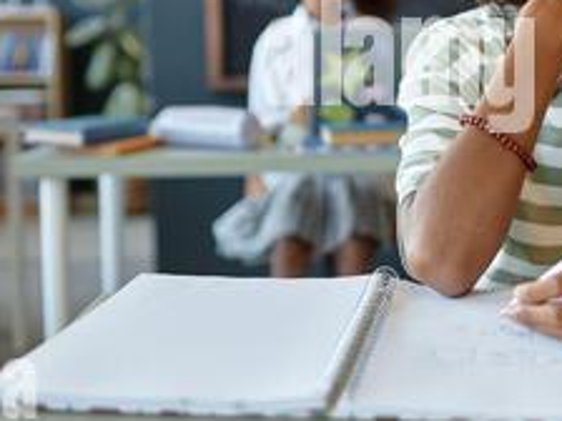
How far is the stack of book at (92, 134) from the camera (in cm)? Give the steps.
Edges: (22, 138), (148, 125)
Real size ≈ 25.2 cm
Size in the image = √((148 − 22)² + (138 − 125)²) = 127 px
Focal length ≈ 1140 px
Depth = focal length × real size ÷ size in the image = 1140 × 25.2 ÷ 127 = 226.2 cm
